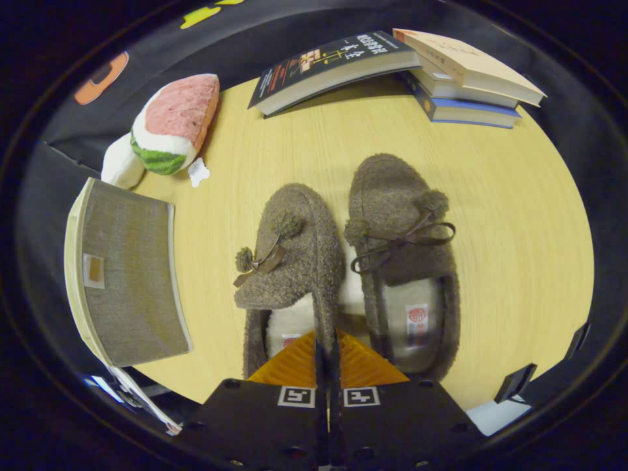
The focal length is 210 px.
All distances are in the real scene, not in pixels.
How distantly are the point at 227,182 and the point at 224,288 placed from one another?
169 millimetres

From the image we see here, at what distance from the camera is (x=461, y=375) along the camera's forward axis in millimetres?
136

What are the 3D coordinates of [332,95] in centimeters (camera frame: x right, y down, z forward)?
(2.3, -27.0, 27.9)

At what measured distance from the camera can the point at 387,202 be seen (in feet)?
0.554

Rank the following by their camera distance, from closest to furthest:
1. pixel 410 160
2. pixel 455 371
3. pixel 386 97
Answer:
1. pixel 455 371
2. pixel 410 160
3. pixel 386 97

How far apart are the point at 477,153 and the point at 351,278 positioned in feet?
0.835

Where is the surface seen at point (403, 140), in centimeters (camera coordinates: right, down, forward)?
(11.2, -14.2, 23.0)

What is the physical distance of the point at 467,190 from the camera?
0.637 ft

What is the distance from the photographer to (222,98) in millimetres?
369

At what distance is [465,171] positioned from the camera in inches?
7.85

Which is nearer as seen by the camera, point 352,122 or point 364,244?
point 364,244

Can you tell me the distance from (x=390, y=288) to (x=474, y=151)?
24.3 cm

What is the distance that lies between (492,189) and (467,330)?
19.5cm

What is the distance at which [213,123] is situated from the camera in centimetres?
34.3

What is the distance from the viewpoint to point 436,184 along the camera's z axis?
8.12 inches

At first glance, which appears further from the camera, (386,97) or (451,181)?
(386,97)

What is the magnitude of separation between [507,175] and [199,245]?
1.462ft

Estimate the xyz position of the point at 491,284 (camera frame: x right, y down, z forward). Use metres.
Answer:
(0.189, 0.061, 0.160)

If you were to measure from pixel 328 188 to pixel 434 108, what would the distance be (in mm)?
199

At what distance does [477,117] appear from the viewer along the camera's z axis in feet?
0.607

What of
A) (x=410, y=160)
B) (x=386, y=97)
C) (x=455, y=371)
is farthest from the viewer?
(x=386, y=97)

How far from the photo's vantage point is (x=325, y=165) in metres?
0.248
